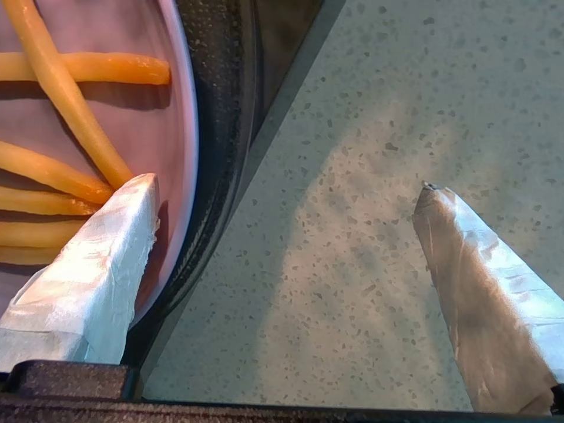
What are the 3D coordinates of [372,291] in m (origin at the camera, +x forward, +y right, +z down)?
(0.200, 0.046, 0.041)

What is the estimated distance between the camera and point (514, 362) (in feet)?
0.26

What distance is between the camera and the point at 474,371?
9.2cm

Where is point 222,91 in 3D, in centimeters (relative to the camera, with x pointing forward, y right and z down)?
(12.2, -2.0, -3.9)

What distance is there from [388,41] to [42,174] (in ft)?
0.49

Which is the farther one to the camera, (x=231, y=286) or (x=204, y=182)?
(x=231, y=286)

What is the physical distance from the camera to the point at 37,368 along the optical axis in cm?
5.9

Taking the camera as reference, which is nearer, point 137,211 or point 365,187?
point 137,211

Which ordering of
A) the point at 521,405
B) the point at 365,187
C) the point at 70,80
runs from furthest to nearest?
the point at 365,187 → the point at 70,80 → the point at 521,405

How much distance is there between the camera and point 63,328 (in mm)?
68

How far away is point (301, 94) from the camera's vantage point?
7.09 inches

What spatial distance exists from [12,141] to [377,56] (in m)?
0.16

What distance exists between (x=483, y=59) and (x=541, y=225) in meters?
0.08

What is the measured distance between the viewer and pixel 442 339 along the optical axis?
199 millimetres

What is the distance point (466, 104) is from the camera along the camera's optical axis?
0.547 ft

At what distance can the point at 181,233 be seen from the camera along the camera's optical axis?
0.388 feet

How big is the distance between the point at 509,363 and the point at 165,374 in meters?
0.22

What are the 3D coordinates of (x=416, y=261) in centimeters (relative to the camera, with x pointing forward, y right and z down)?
(19.1, 6.6, 2.4)

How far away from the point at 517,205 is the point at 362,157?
0.07 meters

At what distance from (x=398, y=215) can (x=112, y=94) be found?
0.14 metres

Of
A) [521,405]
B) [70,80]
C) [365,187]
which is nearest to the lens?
[521,405]

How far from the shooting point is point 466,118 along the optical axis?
0.552 feet

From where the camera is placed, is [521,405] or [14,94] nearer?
[521,405]
